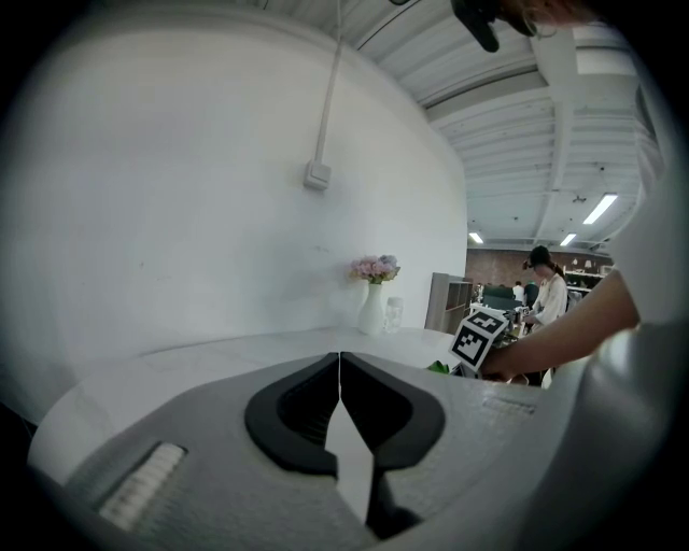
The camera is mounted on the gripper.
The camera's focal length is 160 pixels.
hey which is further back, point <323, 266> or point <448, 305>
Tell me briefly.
Farther: point <448, 305>
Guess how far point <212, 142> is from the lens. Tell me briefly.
Estimated at 34.3 cm.
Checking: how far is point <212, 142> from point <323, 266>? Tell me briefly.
Somewhere around 57.8 cm.
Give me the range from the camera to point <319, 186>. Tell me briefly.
Roughly 55.0 cm from the viewpoint.
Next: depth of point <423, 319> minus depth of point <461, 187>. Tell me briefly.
Looks like -43.9 cm.
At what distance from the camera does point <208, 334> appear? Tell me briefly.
39.9 cm, roughly.
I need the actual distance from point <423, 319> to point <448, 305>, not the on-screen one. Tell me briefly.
About 31.2 cm, straight-line.
